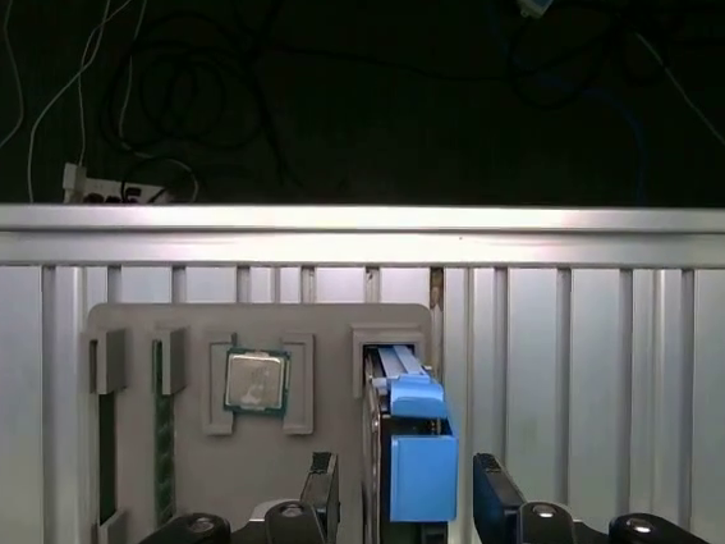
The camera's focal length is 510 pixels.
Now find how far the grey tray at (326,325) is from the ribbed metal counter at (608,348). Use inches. Approx. 6.9 inches.
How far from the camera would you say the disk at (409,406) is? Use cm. Approx. 16.2 centimeters.
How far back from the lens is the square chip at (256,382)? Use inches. Approx. 11.5 inches.
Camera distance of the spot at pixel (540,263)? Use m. Approx. 0.310 meters.
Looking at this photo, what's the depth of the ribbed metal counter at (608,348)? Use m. Approx. 0.310 meters.
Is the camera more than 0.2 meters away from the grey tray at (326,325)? Yes.
